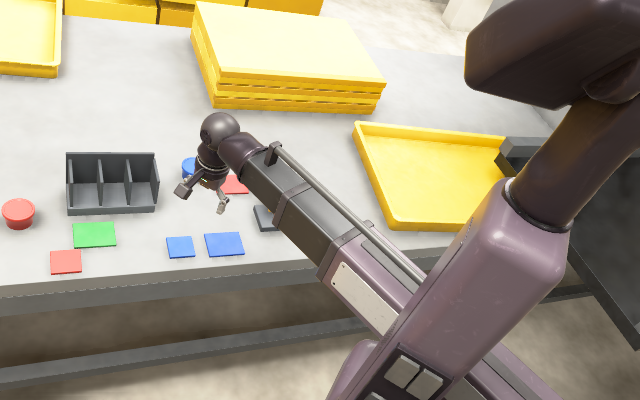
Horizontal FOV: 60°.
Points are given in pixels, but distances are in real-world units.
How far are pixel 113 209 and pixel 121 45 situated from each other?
833 mm

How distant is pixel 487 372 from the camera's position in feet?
2.56

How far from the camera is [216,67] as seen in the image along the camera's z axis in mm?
1885

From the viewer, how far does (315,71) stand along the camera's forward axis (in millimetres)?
2016

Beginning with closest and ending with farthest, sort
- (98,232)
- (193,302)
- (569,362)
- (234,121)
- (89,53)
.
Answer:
(234,121), (98,232), (89,53), (193,302), (569,362)

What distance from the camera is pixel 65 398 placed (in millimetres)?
1943

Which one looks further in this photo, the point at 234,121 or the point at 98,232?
the point at 98,232

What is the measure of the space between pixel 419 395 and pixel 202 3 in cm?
187.6

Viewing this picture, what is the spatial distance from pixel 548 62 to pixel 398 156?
1.68m

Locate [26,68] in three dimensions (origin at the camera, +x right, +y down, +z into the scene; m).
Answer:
(-0.922, -0.413, 1.739)

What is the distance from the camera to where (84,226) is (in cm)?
142.8

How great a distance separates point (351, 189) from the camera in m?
1.87

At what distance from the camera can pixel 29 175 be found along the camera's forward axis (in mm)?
1497

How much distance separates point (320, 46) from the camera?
2.16 m

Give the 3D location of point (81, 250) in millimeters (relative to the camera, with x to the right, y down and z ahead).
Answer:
(-597, 126, 1385)

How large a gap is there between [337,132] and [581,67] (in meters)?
1.68

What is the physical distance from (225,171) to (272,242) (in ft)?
1.79

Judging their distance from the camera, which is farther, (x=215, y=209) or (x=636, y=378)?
(x=636, y=378)

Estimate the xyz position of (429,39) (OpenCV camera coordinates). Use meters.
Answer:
(0.985, -1.444, 4.983)

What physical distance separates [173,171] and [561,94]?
1.39 metres

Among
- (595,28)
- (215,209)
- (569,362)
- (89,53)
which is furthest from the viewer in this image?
(569,362)

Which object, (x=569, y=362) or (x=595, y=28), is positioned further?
(x=569, y=362)

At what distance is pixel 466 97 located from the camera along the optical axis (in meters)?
2.58
